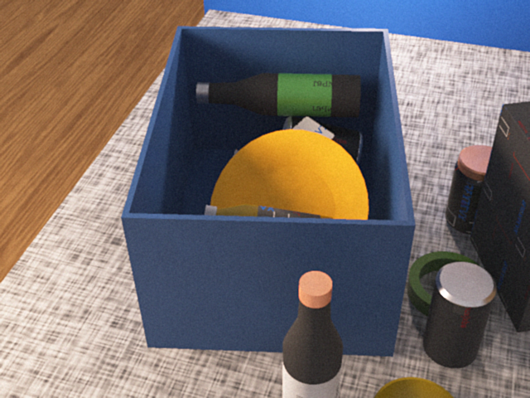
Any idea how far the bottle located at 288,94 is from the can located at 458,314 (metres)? 0.390
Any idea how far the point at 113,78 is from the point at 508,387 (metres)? 2.241
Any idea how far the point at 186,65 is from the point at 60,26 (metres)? 2.234
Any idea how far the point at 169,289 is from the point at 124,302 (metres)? 0.154
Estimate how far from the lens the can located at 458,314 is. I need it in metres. 0.793
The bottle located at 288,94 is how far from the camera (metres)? 1.008
